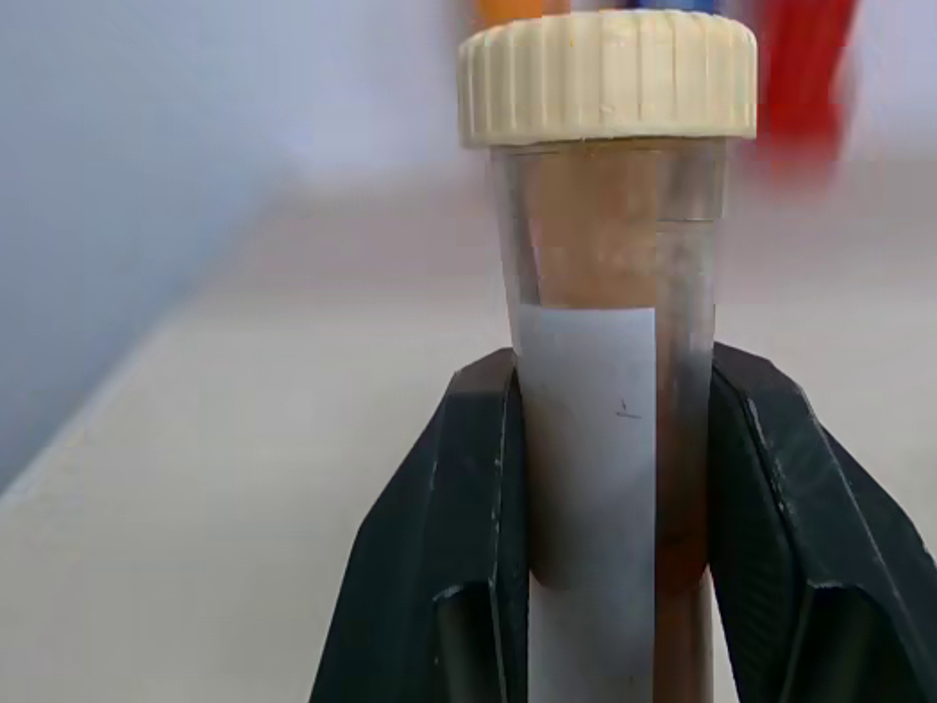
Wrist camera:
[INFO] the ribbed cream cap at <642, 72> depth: 6.6 cm
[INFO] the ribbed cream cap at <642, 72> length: 3.2 cm
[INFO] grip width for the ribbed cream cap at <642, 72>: 1.2 cm
